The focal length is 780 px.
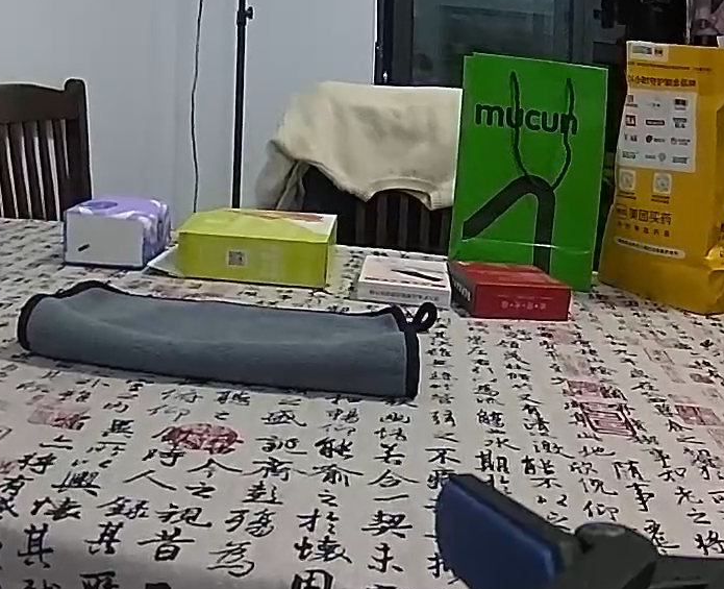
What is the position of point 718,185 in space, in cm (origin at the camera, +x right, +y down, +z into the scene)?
(43.7, -12.7, 86.1)

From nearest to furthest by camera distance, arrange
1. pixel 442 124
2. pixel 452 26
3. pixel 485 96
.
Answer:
pixel 485 96
pixel 442 124
pixel 452 26

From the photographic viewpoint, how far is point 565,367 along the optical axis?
650 millimetres

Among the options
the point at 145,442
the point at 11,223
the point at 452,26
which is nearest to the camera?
the point at 145,442

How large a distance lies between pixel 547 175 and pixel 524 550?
33.78 inches

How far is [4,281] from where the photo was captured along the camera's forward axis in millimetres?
758

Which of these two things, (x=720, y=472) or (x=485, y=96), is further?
(x=485, y=96)

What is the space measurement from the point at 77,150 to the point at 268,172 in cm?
45.3

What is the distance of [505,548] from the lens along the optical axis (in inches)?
4.39

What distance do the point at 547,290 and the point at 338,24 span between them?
172.5 centimetres

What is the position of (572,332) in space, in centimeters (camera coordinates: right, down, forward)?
(21.4, 3.7, 76.3)

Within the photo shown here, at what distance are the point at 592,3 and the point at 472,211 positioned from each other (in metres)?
1.721

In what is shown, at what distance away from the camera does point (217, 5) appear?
2.145 meters

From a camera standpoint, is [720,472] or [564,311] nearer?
[720,472]

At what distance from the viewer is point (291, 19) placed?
228.4 centimetres

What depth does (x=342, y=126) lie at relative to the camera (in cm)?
178.2

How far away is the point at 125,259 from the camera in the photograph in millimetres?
861

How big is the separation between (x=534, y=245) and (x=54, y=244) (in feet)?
2.044

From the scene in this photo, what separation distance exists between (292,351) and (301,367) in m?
0.013

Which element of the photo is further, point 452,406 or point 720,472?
point 452,406

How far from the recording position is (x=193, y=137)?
223.1 cm

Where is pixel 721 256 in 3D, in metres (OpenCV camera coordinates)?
(0.449, -0.045, 0.884)

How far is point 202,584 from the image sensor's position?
1.055 feet
